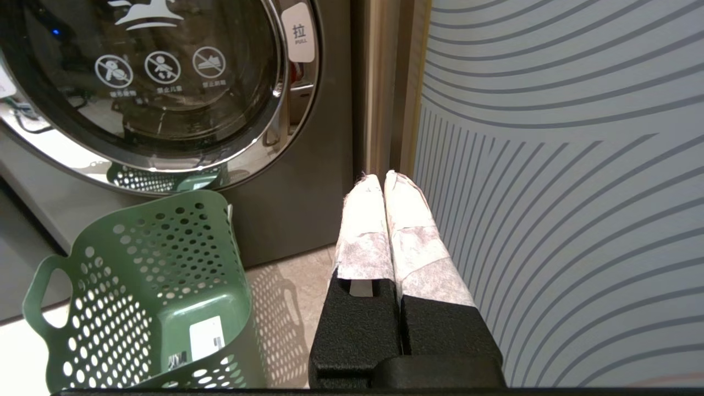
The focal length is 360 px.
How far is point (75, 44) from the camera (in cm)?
53.9
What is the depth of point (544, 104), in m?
0.22
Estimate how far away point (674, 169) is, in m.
0.17
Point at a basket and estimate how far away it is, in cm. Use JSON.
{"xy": [159, 286], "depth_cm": 82.0}
